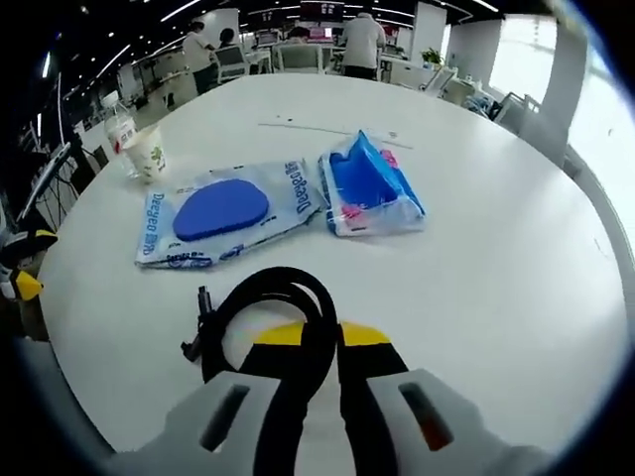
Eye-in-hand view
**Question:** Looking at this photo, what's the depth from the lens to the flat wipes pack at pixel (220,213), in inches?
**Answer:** 7.8in, roughly.

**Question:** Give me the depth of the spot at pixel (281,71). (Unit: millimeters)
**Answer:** Around 1647mm.

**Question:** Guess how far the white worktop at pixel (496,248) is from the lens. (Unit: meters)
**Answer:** The camera is 0.193m from the white worktop at pixel (496,248).

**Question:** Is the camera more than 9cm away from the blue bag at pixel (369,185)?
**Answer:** yep

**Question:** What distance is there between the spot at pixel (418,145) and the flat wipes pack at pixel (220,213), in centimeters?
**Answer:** It's about 33.3cm.

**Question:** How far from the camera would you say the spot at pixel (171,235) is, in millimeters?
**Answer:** That's 185mm.

